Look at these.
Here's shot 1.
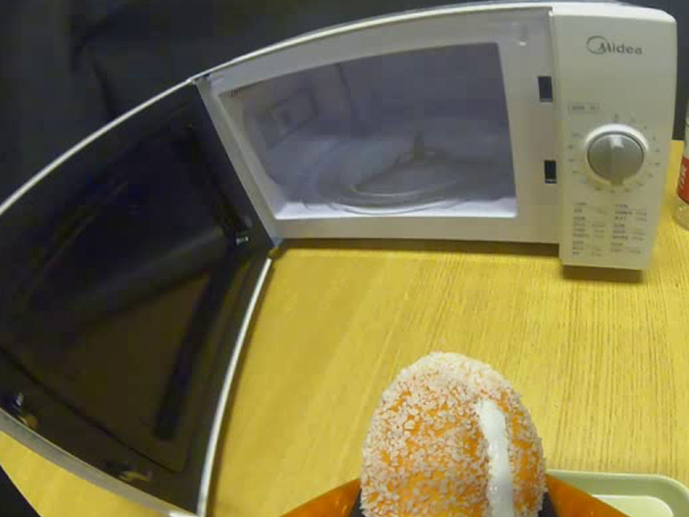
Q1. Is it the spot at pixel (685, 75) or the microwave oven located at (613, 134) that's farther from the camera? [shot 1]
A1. spot at pixel (685, 75)

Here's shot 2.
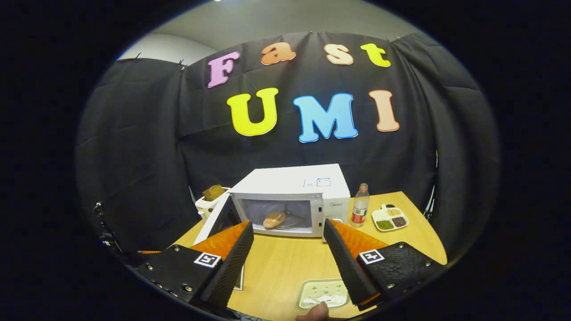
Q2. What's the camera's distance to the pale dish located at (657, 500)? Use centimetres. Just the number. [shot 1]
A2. 15.3

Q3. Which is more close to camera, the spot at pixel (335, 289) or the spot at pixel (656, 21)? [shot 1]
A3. spot at pixel (656, 21)

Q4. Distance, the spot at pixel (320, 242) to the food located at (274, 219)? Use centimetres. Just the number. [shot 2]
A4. 21.2

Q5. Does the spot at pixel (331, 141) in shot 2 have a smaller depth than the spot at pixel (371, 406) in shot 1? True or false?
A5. False.

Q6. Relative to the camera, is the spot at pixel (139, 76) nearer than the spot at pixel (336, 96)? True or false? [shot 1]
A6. False.

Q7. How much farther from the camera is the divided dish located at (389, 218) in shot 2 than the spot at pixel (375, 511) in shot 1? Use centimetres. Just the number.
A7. 34.6

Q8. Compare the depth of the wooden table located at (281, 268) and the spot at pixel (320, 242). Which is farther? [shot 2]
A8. spot at pixel (320, 242)

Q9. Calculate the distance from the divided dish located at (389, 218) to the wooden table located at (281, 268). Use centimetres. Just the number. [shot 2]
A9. 48.4

